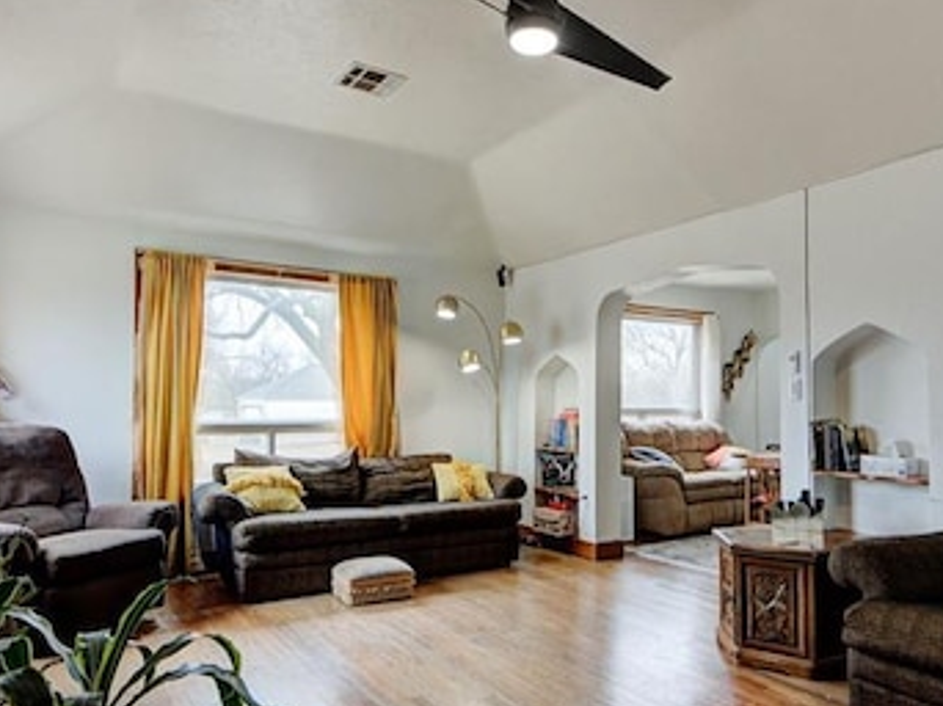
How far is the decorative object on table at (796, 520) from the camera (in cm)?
360.7
